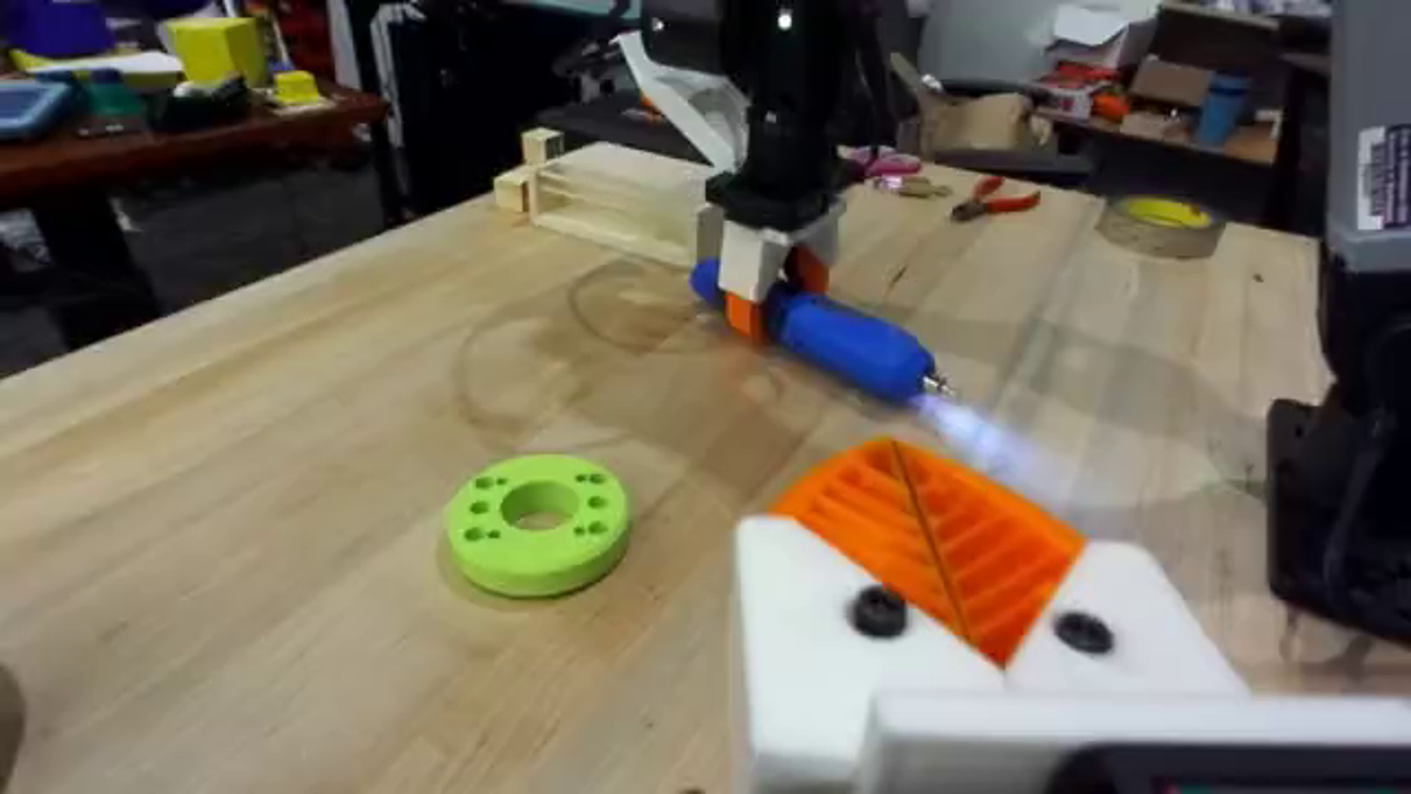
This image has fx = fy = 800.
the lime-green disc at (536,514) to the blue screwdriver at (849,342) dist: 0.230m
